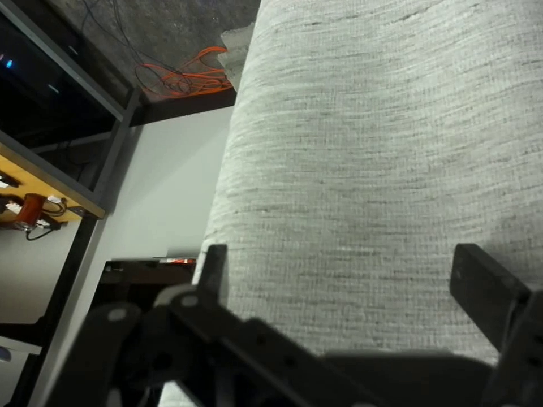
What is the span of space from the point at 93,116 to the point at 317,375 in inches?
103.80

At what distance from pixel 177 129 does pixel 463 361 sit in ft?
7.63

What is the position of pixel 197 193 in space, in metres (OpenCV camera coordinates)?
(-0.360, -0.048, 1.993)

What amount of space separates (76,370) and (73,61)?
7.916 ft

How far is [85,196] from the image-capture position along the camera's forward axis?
6.700 ft

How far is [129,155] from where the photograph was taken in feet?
7.81

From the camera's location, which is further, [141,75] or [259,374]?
[141,75]

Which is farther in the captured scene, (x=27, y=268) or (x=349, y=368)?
(x=27, y=268)

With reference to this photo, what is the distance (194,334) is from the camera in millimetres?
103

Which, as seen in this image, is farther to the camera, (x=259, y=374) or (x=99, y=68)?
(x=99, y=68)

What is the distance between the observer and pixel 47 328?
1885 mm

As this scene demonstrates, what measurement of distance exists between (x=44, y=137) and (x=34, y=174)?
1.17m

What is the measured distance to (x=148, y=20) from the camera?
2034mm

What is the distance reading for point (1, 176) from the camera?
187.9cm

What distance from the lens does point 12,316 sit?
2.02m

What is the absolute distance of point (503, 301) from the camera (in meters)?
0.13

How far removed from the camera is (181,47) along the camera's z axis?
84.37 inches

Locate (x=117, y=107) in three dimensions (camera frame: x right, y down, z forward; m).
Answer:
(-0.891, -0.554, 2.375)

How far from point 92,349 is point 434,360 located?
78mm

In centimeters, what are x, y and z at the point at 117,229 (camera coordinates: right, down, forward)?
(-78.7, 13.2, 210.1)
